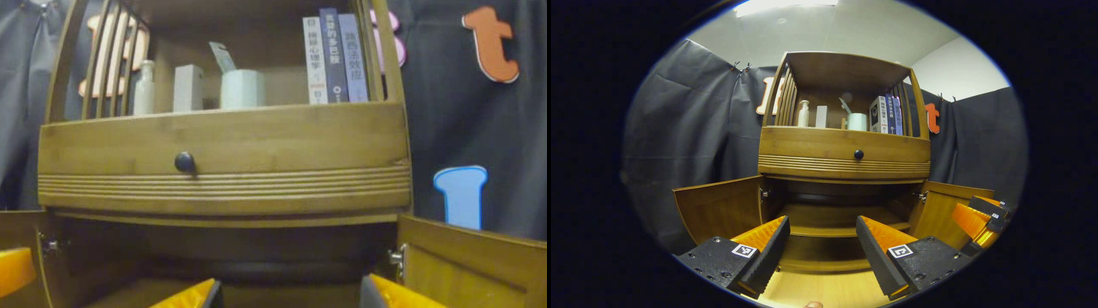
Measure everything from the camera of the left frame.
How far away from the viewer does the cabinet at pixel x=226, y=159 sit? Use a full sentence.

The camera is separated from the cabinet at pixel x=226, y=159 by 0.097 meters.

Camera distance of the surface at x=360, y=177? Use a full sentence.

The camera sees the surface at x=360, y=177 at a depth of 0.091 meters.

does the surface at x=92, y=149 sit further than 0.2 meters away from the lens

no

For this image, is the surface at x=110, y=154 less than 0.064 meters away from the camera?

no

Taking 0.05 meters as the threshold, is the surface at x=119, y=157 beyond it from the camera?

yes

